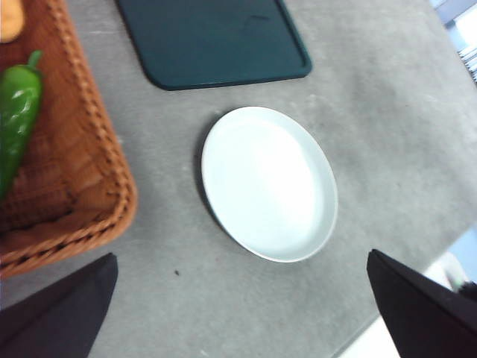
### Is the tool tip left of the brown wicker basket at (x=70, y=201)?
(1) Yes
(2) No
(2)

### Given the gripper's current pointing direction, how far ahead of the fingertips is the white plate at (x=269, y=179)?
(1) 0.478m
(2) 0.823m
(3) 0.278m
(3)

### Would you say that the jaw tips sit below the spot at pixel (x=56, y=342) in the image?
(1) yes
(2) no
(2)

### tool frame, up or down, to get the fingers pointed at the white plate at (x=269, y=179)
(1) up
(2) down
(2)

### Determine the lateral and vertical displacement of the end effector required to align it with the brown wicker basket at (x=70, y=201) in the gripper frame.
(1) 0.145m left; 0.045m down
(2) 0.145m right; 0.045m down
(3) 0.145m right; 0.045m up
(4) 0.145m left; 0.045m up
(1)

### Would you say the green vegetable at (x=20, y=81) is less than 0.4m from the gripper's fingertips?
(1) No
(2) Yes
(2)

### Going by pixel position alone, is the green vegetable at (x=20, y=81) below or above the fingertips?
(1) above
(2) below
(1)

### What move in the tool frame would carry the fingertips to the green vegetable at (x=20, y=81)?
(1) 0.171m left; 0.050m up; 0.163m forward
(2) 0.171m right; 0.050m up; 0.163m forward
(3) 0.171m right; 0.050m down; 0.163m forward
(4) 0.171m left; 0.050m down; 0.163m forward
(1)

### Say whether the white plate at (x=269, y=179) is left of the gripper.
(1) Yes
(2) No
(2)

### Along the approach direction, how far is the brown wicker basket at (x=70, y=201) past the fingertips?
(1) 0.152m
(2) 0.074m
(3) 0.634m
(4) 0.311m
(1)

